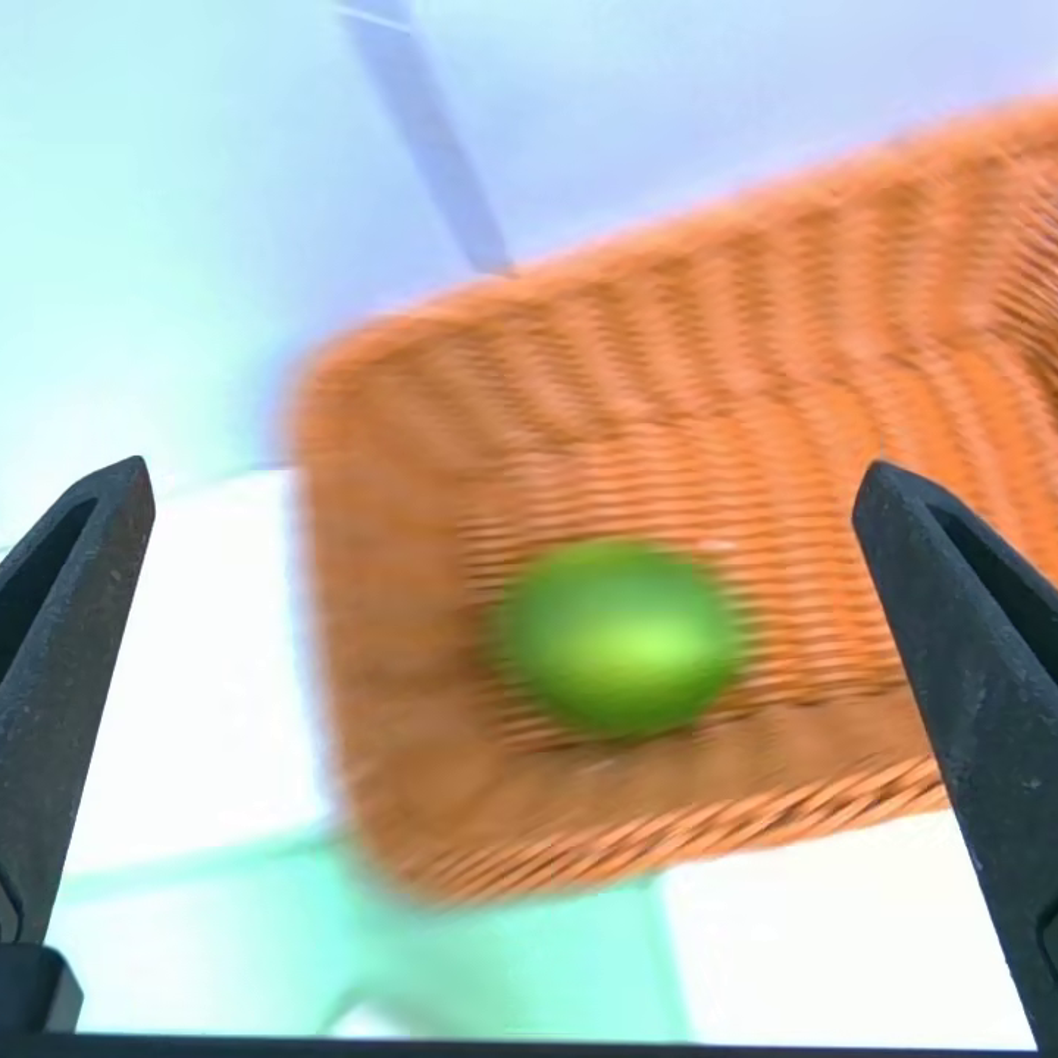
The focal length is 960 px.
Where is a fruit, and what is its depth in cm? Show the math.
Pixel: (616, 635)
Edge pixels: (490, 639), (750, 639)
Span in the image = 750 - 490 = 260 px
Real span ≈ 8.5 cm
Depth = focal length × real span / span in the image = 960 × 8.5 / 260 = 31.4 cm
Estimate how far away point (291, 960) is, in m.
0.380
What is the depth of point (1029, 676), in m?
0.084
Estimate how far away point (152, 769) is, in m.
0.429
